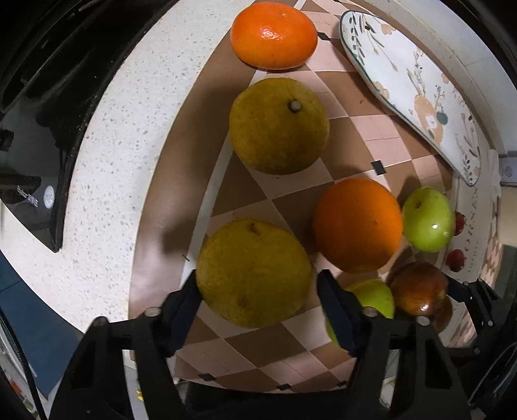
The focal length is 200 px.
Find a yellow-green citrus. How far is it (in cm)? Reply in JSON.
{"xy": [253, 273], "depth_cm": 8.2}
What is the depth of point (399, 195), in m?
0.12
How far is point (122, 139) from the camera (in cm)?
9.3
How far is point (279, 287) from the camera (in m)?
0.08
